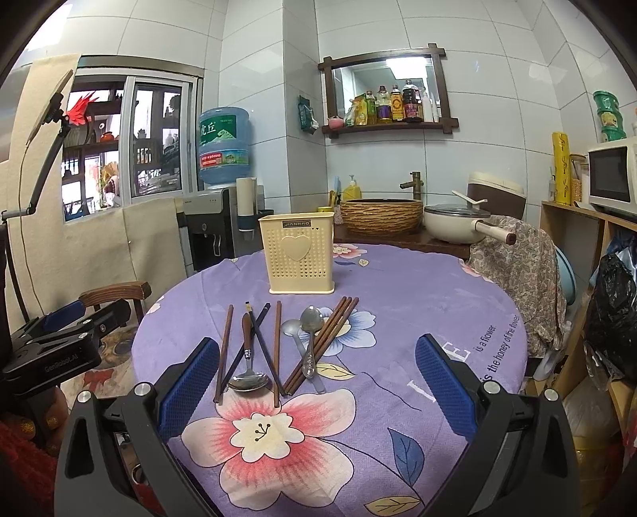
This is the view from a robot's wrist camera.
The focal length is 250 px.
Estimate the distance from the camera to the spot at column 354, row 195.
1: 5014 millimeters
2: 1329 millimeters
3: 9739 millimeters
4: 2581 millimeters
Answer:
2
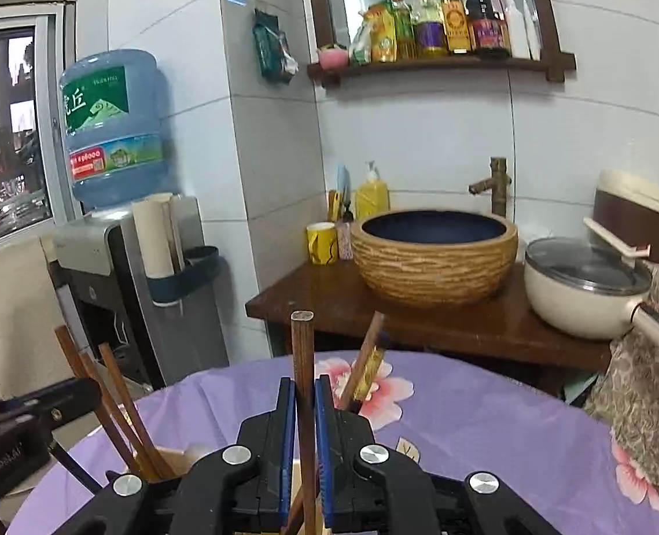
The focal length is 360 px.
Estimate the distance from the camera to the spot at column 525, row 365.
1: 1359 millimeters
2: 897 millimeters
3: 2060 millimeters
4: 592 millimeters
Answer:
4
